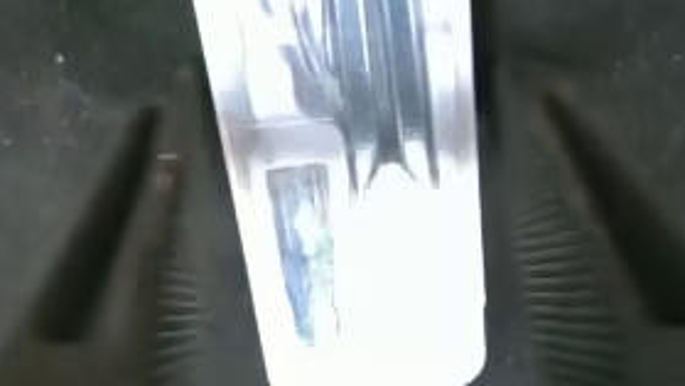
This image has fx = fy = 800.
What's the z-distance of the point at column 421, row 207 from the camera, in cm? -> Somewhere near 10.9cm.
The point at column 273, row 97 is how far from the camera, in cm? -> 10.1cm from the camera.
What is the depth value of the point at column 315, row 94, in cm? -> 10.1cm or so.
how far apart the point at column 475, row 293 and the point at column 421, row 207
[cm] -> 1.7cm
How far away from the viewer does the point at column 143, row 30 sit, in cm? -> Approximately 10.5cm.
